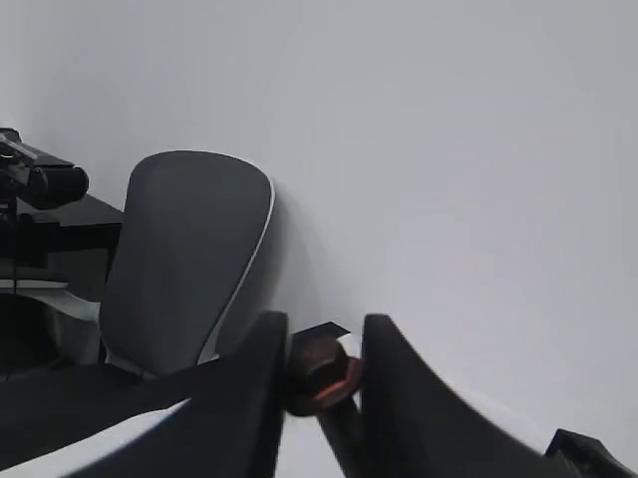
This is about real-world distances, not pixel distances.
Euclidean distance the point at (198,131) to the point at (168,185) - 13.9 centimetres
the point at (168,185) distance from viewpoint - 108.7 centimetres
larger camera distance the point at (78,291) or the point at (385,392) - the point at (78,291)
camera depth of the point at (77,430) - 53.5 centimetres
